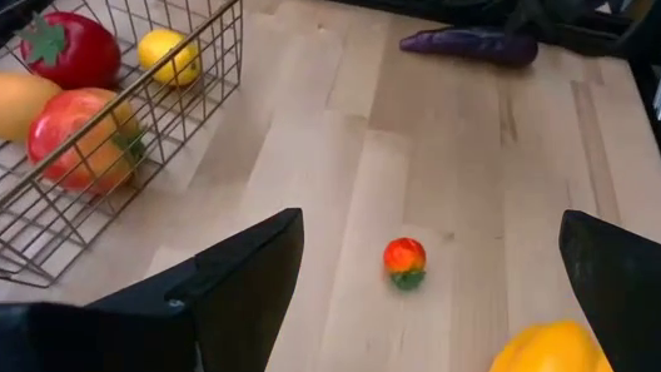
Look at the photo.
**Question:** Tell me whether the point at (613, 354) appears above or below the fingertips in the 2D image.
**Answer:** In the 2D image, the point at (613, 354) is below the fingertips.

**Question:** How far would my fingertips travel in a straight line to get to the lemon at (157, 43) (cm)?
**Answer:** It measures 37.5 centimetres.

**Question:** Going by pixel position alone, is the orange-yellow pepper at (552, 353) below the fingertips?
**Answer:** Yes.

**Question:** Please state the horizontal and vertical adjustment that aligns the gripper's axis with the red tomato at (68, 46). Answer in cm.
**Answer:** You'd move 28.7 centimetres to the left and 2.9 centimetres up.

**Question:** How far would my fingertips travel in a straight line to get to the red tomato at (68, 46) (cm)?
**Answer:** It measures 38.9 centimetres.

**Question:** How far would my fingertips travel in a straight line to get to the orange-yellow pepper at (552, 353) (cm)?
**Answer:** It measures 18.7 centimetres.

